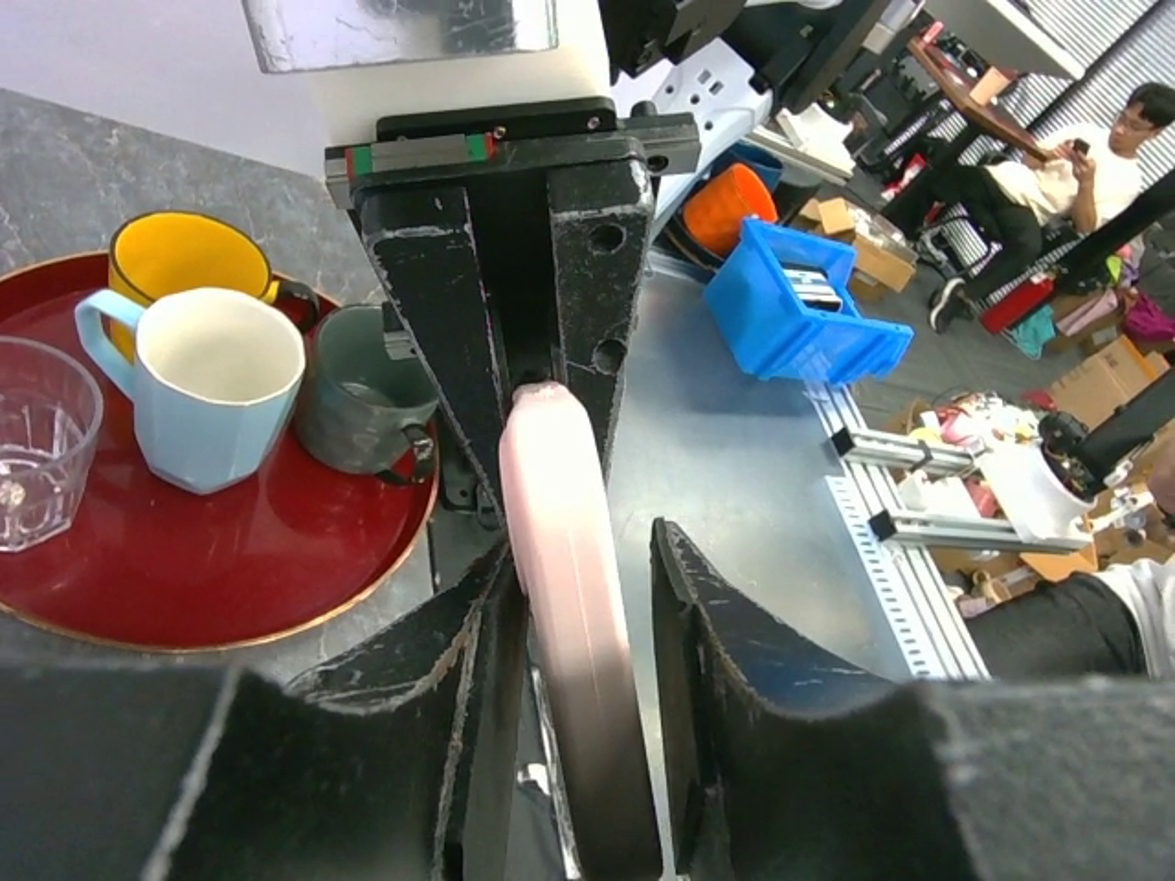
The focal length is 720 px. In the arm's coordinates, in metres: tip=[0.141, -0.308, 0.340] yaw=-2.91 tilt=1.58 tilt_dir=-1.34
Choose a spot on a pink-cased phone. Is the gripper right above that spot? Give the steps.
Pink-cased phone: pixel (553, 478)
Spot straight below the gripper: (318, 837)
Offset right in the picture ≈ -0.024 m, after correcting for the viewing angle (in raw pixels, the point is right of the landing spot)
Offset up in the picture ≈ -0.020 m, after correcting for the viewing angle (in raw pixels, the point is above the landing spot)
Picture right, in the arm's axes = (cos(yaw), sin(yaw)) = (cos(-2.91), sin(-2.91)) = (-0.973, -0.230)
Picture up, in the arm's axes = (-sin(yaw), cos(yaw)) = (0.230, -0.973)
Move = offset right × picture right + offset up × picture up = -0.024 × (-0.973, -0.230) + (-0.020) × (0.230, -0.973) = (0.019, 0.025) m
Goal = tip + move = (0.141, -0.308) + (0.019, 0.025) = (0.160, -0.283) m
Length of the move = √(0.019² + 0.025²) = 0.031 m
Lined up (within 0.02 m)? 0.031 ≥ 0.02, so no
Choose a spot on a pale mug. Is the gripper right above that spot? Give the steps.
Pale mug: pixel (210, 384)
Spot straight below the gripper: (318, 837)
Offset right in the picture ≈ -0.117 m
Offset up in the picture ≈ 0.186 m
Picture right, in the arm's axes = (cos(yaw), sin(yaw)) = (cos(-2.91), sin(-2.91)) = (-0.973, -0.230)
Picture up, in the arm's axes = (-sin(yaw), cos(yaw)) = (0.230, -0.973)
Move = offset right × picture right + offset up × picture up = -0.117 × (-0.973, -0.230) + 0.186 × (0.230, -0.973) = (0.157, -0.154) m
Goal = tip + move = (0.141, -0.308) + (0.157, -0.154) = (0.298, -0.462) m
Length of the move = √(0.157² + (-0.154)²) = 0.220 m
Lined up (within 0.02 m)? 0.220 ≥ 0.02, so no
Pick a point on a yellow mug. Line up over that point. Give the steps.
Yellow mug: pixel (166, 252)
Spot straight below the gripper: (318, 837)
Offset right in the picture ≈ -0.177 m
Offset up in the picture ≈ 0.298 m
Picture right, in the arm's axes = (cos(yaw), sin(yaw)) = (cos(-2.91), sin(-2.91)) = (-0.973, -0.230)
Picture up, in the arm's axes = (-sin(yaw), cos(yaw)) = (0.230, -0.973)
Move = offset right × picture right + offset up × picture up = -0.177 × (-0.973, -0.230) + 0.298 × (0.230, -0.973) = (0.241, -0.249) m
Goal = tip + move = (0.141, -0.308) + (0.241, -0.249) = (0.382, -0.557) m
Length of the move = √(0.241² + (-0.249)²) = 0.347 m
Already lined up (within 0.02 m)? 0.347 ≥ 0.02, so no
